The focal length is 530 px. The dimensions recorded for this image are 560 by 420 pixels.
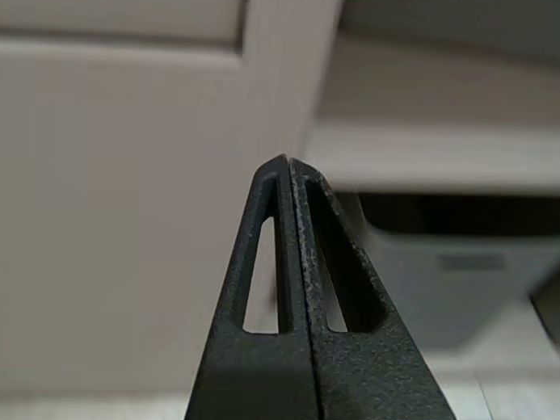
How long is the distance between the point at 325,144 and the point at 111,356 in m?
0.382

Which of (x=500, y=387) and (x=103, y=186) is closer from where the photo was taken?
(x=103, y=186)

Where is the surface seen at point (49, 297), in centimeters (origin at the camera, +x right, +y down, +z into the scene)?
(-23.6, 9.0, 52.4)

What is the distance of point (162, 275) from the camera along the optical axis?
1.695ft

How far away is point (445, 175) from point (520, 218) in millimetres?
294

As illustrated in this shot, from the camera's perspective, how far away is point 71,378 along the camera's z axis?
0.682 m

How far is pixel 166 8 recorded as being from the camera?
32.0 centimetres

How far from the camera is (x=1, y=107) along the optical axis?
1.123 feet

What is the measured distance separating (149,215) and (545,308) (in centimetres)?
69.5

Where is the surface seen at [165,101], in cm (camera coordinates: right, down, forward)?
(-7.9, -7.5, 35.6)

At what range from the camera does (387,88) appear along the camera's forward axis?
1.814 feet

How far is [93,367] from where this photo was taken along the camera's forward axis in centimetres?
66.2

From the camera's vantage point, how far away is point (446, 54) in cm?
61.2

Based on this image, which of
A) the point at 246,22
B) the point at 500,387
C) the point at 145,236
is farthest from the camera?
the point at 500,387

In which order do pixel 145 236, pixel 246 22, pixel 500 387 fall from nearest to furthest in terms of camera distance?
1. pixel 246 22
2. pixel 145 236
3. pixel 500 387

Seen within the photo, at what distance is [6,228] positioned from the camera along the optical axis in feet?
1.436

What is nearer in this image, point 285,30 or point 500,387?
point 285,30

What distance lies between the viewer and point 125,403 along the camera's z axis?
0.738m

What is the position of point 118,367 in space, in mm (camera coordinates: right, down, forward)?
(-209, 202, 668)

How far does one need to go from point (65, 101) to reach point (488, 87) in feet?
1.445

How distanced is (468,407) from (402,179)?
0.492 m

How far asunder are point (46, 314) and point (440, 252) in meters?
0.431

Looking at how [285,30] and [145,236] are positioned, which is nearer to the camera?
[285,30]
